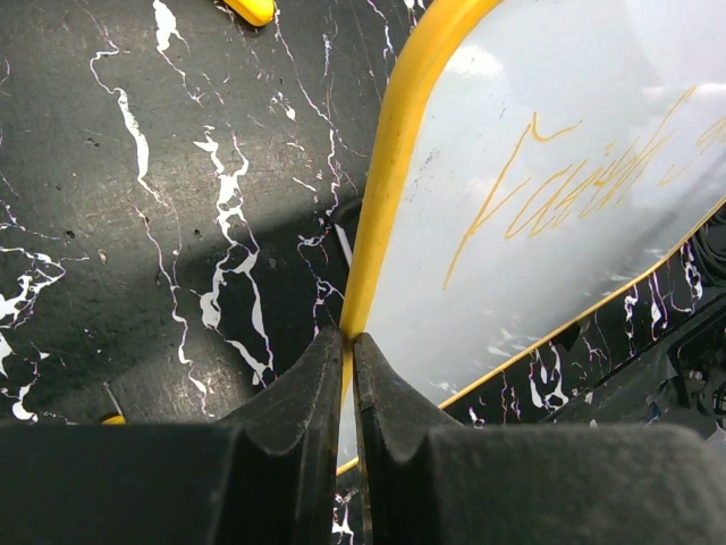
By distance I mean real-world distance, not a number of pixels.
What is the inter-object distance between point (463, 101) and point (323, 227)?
22.4 cm

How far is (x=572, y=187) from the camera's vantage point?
159 mm

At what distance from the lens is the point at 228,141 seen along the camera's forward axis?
0.287 meters

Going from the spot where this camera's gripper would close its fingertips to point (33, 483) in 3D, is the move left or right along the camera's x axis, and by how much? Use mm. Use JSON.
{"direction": "left", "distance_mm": 16}

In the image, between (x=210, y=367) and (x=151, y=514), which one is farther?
(x=210, y=367)

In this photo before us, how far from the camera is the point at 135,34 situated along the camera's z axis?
0.263m

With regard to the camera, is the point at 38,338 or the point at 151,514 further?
the point at 38,338

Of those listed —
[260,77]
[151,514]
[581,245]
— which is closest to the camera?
[151,514]

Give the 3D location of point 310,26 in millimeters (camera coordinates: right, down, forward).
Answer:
(-34, -157, 314)

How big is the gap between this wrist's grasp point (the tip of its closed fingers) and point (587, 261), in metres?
0.151

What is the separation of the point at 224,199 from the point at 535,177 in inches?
7.77

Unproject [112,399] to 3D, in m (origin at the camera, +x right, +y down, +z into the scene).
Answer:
(-0.132, 0.067, 0.254)

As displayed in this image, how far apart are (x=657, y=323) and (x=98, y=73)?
1.692 feet

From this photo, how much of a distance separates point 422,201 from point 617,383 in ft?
1.400

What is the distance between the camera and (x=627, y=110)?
5.53 inches

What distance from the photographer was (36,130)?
0.786 ft

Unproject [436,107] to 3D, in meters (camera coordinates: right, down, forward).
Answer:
(0.014, -0.031, 0.093)

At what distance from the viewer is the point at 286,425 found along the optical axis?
0.076 metres

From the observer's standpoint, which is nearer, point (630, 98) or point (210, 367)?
point (630, 98)

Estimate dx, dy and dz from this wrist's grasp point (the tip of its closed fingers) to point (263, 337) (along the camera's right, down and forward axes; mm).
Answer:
(-55, 20, 146)

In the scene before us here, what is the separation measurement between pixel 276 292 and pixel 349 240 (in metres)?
0.061

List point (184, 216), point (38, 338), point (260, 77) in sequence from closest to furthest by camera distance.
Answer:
point (38, 338) → point (184, 216) → point (260, 77)

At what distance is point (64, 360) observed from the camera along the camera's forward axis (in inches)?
9.59

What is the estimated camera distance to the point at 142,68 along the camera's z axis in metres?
0.264

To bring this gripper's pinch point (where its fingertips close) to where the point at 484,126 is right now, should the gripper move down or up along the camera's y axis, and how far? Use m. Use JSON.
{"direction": "up", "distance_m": 0.051}

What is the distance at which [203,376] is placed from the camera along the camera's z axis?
0.911ft

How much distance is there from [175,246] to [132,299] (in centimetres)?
3.6
